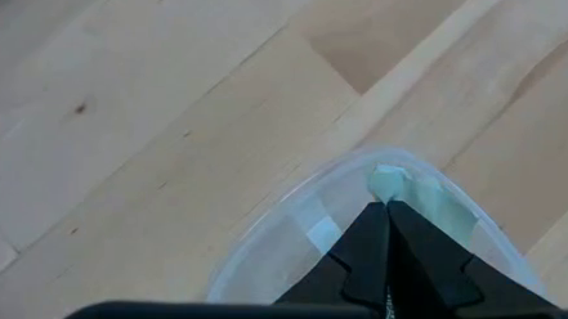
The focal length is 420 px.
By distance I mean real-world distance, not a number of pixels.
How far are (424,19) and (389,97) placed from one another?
39 millimetres

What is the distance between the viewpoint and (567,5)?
0.171 m

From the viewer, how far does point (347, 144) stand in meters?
0.173

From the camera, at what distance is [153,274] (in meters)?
0.174

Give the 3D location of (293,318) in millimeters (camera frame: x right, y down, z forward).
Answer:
(1, 13, 35)

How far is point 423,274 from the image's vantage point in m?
0.067

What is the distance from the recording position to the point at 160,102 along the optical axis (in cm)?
18.4

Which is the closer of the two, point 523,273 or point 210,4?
point 523,273

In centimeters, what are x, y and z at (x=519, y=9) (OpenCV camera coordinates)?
(10.5, -6.7, 17.3)

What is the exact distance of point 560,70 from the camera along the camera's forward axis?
0.167 m

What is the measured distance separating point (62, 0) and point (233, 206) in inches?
4.75

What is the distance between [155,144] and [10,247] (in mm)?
70

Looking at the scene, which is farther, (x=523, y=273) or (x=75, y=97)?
(x=75, y=97)

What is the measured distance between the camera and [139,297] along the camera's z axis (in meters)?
0.173

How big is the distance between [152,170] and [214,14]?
0.073m

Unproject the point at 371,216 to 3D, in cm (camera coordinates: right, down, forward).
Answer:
(2.0, 1.3, 9.4)

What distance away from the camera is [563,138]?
0.535 ft

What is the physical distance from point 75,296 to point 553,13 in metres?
0.234

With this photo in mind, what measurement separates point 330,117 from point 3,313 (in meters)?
0.150

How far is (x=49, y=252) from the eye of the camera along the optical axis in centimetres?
17.9
